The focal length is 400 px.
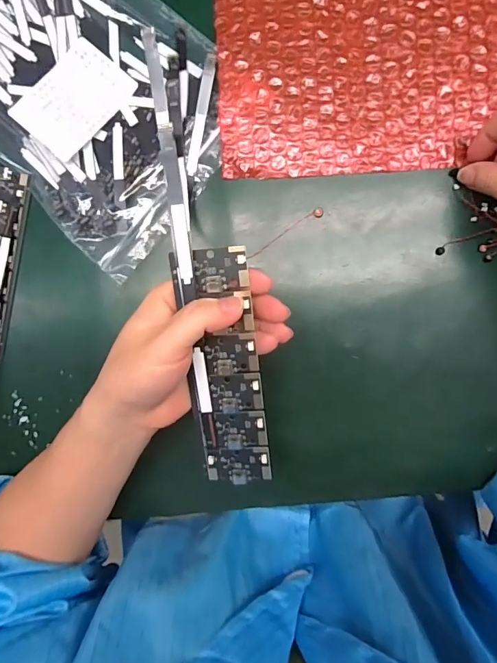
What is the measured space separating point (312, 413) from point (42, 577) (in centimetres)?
17.9

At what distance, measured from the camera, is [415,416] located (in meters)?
0.26

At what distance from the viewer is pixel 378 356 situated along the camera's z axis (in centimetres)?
26.0

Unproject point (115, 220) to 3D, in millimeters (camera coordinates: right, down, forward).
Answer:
(-85, -71, 255)

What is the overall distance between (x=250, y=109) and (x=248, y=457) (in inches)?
8.30

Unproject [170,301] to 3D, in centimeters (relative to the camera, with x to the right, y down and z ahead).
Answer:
(-4.0, -1.6, 20.6)

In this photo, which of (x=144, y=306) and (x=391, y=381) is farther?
(x=391, y=381)

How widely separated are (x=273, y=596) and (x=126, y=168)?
0.27m

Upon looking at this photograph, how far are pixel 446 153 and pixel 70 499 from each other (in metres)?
0.30

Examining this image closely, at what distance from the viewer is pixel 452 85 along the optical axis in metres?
0.24

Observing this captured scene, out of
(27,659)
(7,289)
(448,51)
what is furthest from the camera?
(7,289)

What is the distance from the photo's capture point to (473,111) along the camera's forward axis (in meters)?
0.24

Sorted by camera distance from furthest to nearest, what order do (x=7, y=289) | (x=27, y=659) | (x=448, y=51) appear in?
(x=7, y=289), (x=448, y=51), (x=27, y=659)

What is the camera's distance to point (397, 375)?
0.852ft

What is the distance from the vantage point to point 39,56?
0.26 metres

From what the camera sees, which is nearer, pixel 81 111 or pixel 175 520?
pixel 81 111

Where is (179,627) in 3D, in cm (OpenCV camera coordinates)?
(-3.5, 14.8, 20.6)

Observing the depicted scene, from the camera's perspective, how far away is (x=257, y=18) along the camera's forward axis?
9.63 inches

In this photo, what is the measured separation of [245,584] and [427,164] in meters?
0.28

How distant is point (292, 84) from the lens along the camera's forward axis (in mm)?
245

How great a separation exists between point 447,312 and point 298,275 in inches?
3.77

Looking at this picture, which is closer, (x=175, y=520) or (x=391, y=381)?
(x=391, y=381)

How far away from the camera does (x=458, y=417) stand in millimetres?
259
